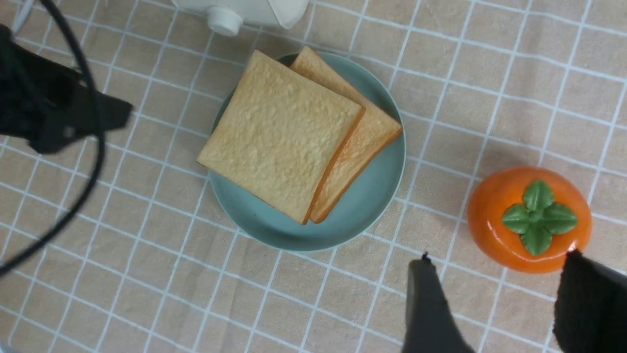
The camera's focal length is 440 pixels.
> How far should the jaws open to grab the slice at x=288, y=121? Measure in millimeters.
111mm
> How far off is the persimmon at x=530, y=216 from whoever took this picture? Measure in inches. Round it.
13in
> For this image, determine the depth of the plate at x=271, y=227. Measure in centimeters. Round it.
42cm
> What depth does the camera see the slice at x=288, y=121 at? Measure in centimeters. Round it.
39cm
